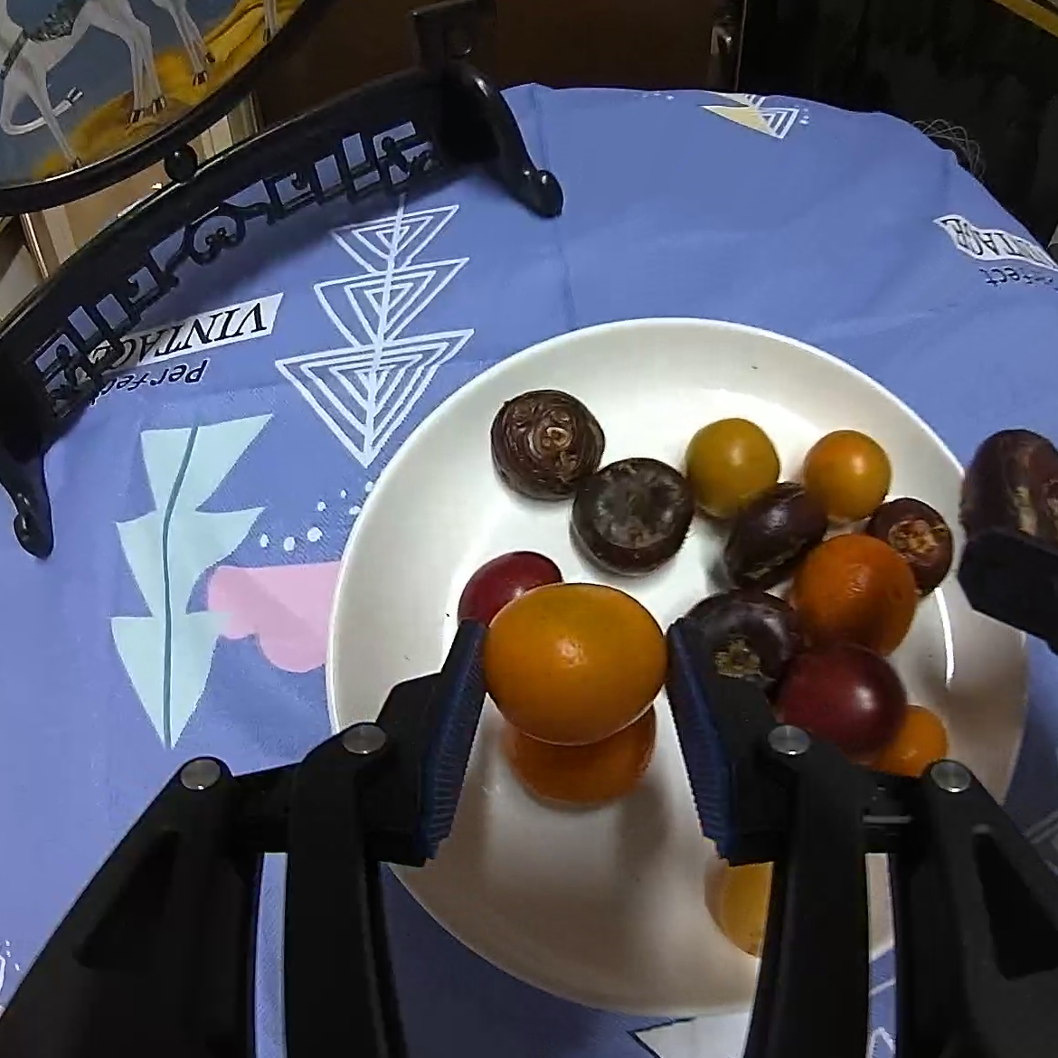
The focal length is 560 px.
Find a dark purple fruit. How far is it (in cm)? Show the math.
Position in the image: (634, 509)
Endpoints: (590, 557), (676, 471)
Apparent span = sqrt((676 - 590)^2 + (557 - 471)^2) = 122 px
True span ≈ 4.2 cm
Distance from the camera = focal length * true span / apparent span = 560 * 4.2 / 122 = 19.3 cm
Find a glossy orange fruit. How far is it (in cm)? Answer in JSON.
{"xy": [573, 660], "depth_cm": 10.2}
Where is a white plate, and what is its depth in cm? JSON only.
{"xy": [589, 905], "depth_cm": 14.4}
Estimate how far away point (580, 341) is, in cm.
21.5
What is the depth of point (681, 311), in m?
0.271
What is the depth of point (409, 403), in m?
0.245
